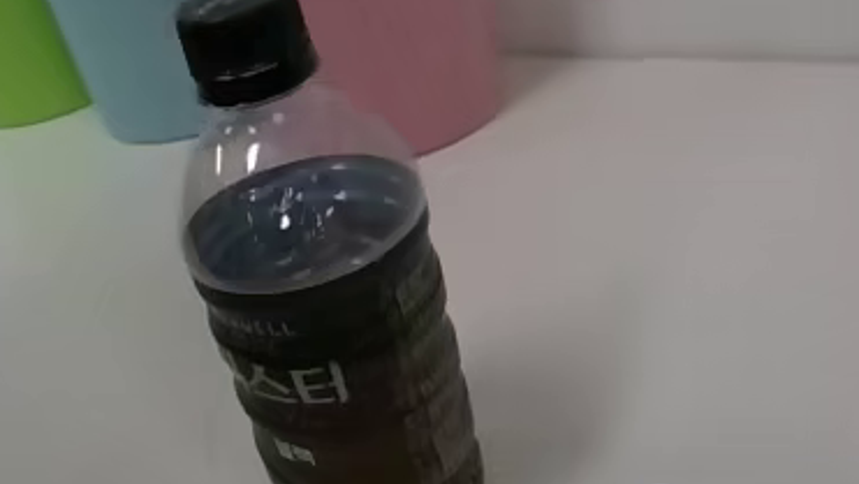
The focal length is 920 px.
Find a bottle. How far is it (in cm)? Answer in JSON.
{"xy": [309, 244], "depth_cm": 22.8}
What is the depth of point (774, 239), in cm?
38.1
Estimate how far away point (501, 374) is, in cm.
35.7
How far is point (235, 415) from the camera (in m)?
0.374
